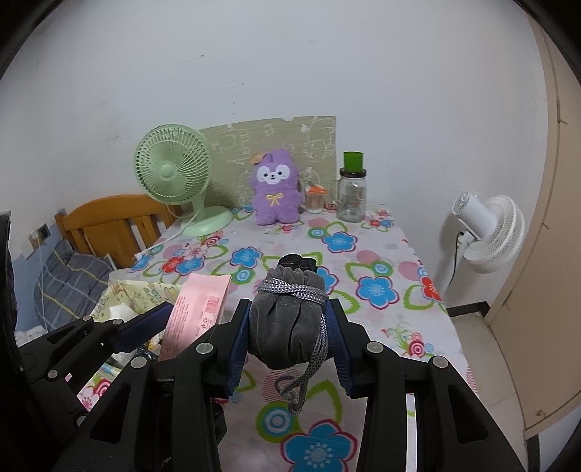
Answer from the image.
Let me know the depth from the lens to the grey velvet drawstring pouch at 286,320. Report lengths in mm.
106

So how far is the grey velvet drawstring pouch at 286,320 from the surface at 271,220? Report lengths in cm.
52.2

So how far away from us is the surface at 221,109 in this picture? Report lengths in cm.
57.0

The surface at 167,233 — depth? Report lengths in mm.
643

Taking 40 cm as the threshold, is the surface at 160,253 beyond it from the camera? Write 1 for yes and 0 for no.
1

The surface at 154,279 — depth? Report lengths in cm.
45.7

